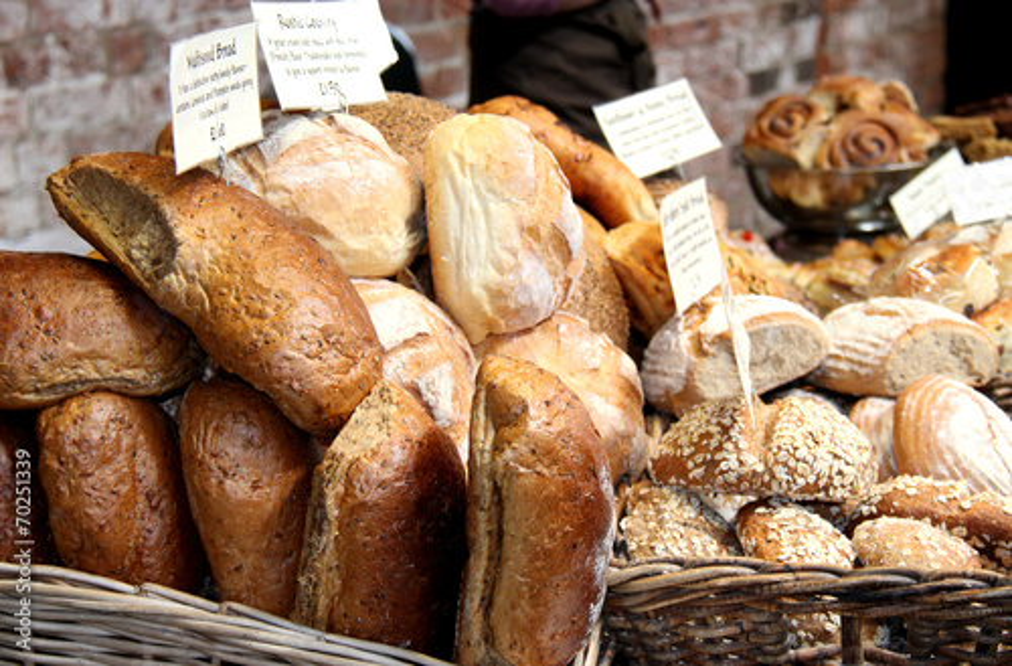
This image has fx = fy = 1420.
Who is nearer to the camera, the pale white bread loaf seen at (x=498, y=225) or the seeded bread roll seen at (x=229, y=280)? Reply in plain English.
Comparing how far the pale white bread loaf seen at (x=498, y=225) and the seeded bread roll seen at (x=229, y=280) are from the camera, the nearer is the seeded bread roll.
Would the pale white bread loaf seen at (x=498, y=225) go between two walls 0.2 m apart?
Yes.
What's the grasp width for the price label card seen at (x=213, y=94), in metres? Reply in plain English.
The true width of the price label card seen at (x=213, y=94) is 0.066 m.
Now find how far the glass bowl seen at (x=830, y=195) is from the pale white bread loaf seen at (x=498, y=225). (Unit: metres) Reply in plain English.
Measured point to point, the pale white bread loaf seen at (x=498, y=225) and the glass bowl seen at (x=830, y=195) are 0.914 m apart.
Whats the length of the price label card seen at (x=213, y=94)
(Unit: metres) Reply in plain English.
Measured along its longest side, the price label card seen at (x=213, y=94) is about 0.100 m.
how far away is the price label card seen at (x=213, y=94) from the seeded bread roll seen at (x=229, y=280)
(Unit: metres) Reply in plain English.
distance from the seeded bread roll seen at (x=229, y=280) to the price label card seen at (x=213, y=94) is roughly 0.170 m
How far does the camera sit from the glass bowl, in metres? Reply in plain English.
The glass bowl lies at roughly 1.881 m from the camera.
